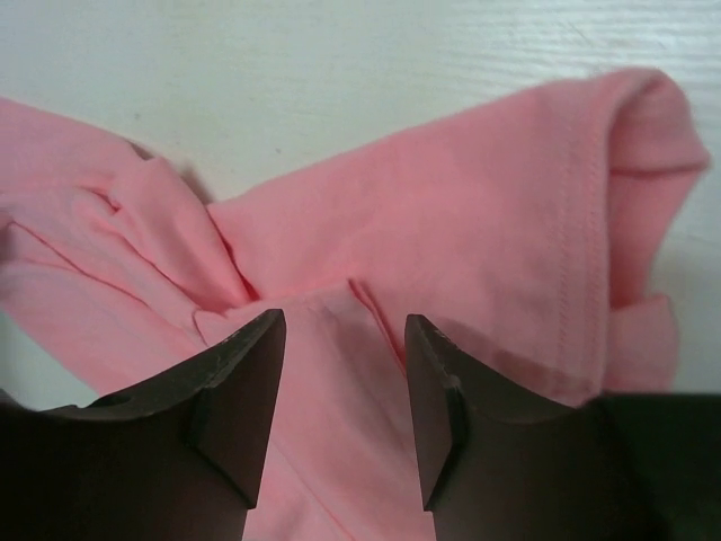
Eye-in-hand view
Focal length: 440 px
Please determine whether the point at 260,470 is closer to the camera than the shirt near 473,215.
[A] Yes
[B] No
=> [A]
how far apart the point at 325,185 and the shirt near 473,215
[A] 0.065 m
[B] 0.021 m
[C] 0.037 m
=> [A]
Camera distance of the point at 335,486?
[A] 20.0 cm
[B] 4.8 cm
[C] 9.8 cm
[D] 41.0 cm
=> [A]
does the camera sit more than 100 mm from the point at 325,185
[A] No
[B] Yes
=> [B]
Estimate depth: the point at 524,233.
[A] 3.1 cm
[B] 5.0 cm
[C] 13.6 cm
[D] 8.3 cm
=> [C]
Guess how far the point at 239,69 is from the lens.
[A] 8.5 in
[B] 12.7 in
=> [A]
